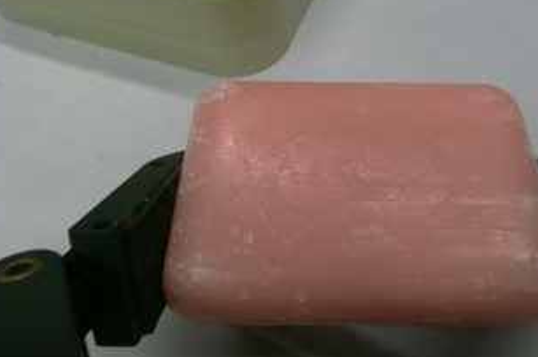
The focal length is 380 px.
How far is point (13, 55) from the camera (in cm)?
13.9
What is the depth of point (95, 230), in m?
0.062
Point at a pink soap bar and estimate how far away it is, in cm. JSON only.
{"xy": [363, 214], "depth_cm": 6.7}
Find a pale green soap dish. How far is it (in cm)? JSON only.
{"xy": [195, 7], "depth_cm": 11.3}
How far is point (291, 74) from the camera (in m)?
0.135
